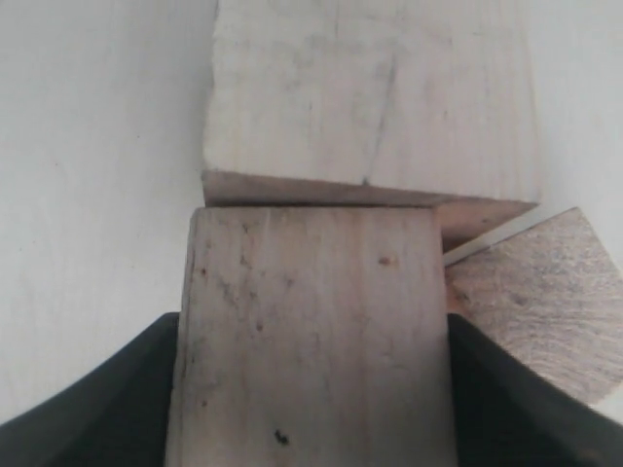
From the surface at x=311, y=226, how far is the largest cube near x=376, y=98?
Approximately 3.3 centimetres.
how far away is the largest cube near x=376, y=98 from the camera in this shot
11.0 centimetres from the camera.
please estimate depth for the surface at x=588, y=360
I'd say 12.6 centimetres.
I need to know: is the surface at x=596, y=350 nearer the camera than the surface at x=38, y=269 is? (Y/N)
Y.
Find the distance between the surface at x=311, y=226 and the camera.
Maybe 11.1 centimetres.
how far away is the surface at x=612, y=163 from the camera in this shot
21.6 centimetres or so.
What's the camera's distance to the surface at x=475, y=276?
I'd say 13.0 centimetres.
